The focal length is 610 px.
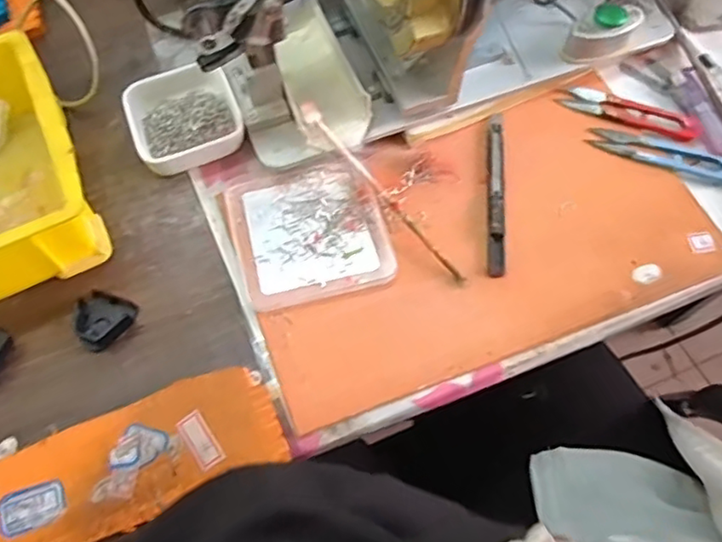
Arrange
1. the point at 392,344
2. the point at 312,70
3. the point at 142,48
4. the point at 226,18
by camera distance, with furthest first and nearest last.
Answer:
1. the point at 142,48
2. the point at 312,70
3. the point at 392,344
4. the point at 226,18

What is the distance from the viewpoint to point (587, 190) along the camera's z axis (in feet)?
1.503

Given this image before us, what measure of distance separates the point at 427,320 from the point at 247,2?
231 millimetres

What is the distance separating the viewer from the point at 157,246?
440mm

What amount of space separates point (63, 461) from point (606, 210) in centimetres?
40.1

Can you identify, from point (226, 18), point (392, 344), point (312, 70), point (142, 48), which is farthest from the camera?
point (142, 48)

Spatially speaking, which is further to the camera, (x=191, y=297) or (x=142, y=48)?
(x=142, y=48)

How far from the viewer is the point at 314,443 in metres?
0.384

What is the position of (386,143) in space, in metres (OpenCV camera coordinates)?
(0.019, -0.098, 0.469)

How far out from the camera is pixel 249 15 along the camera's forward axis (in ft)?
1.168

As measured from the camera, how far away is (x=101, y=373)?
39.8 centimetres

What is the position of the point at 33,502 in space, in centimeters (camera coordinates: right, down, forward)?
(-19.5, 13.7, 35.5)

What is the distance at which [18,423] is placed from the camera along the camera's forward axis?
0.388 meters

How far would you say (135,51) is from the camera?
513mm

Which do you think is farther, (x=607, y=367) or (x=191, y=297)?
(x=607, y=367)

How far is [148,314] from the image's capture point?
0.416 m

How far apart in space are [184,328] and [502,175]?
25.5 centimetres

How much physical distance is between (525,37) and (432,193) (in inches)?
6.14

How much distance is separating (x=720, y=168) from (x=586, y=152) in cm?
9.2

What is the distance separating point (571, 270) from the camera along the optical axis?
0.433 m

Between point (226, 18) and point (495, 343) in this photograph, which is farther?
point (495, 343)

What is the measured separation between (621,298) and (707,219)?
0.094 m

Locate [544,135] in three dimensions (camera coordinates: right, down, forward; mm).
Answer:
(138, -104, 474)
